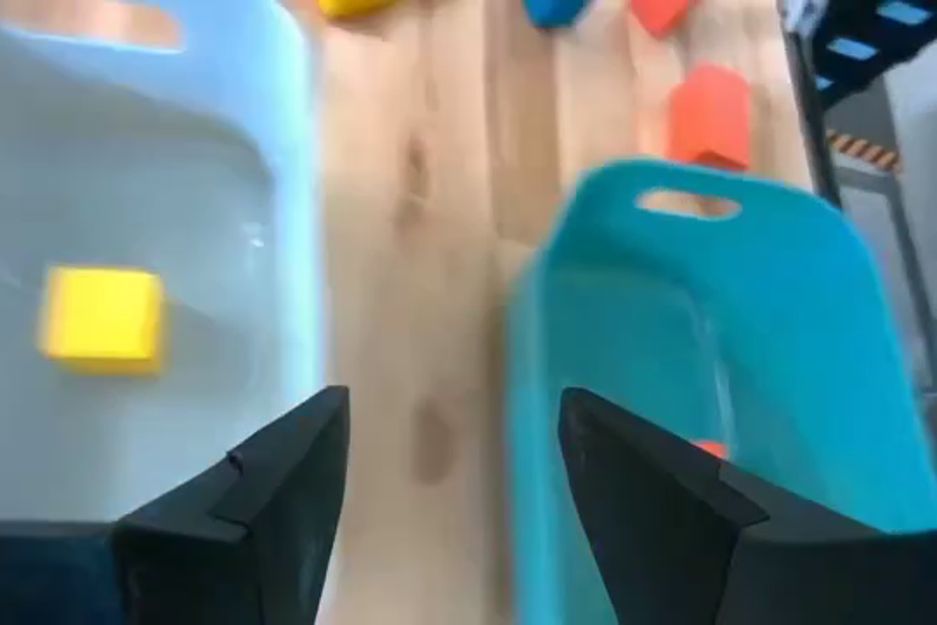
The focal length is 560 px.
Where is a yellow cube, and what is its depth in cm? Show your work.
Location: (103, 309)
Opposite edges: (98, 374), (104, 268)
Apparent size = √((104 − 98)² + (374 − 268)²) = 106 px
Real size ≈ 3.7 cm
Distance = focal length × real size ÷ apparent size = 560 × 3.7 ÷ 106 = 19.5 cm
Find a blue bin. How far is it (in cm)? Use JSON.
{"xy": [700, 315], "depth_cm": 28.6}
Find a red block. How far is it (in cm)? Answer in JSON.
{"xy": [712, 98], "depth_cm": 31.7}
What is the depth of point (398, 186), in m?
0.264
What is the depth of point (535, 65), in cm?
31.4
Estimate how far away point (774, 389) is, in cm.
26.7
